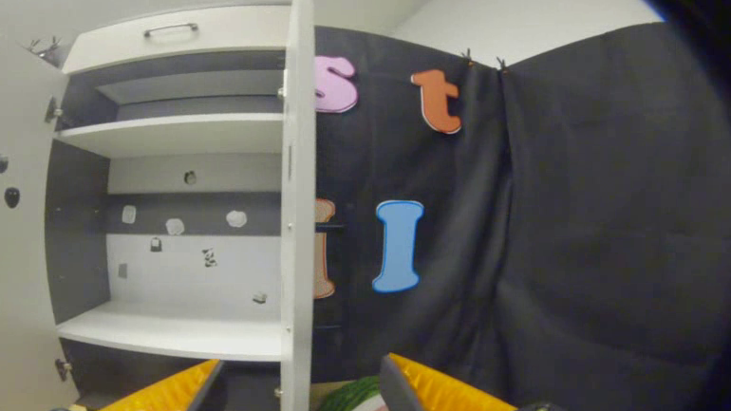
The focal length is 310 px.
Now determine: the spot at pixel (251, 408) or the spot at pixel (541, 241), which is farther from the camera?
the spot at pixel (541, 241)
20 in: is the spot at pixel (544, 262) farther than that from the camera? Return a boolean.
true
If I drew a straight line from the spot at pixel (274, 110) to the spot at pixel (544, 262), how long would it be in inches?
39.1 in
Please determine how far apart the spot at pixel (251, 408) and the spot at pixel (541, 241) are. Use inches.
41.0 in
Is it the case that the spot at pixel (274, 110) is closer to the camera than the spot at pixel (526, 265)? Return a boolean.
true
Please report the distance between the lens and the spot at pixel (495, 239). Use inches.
41.1 in
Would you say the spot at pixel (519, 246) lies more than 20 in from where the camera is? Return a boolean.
true
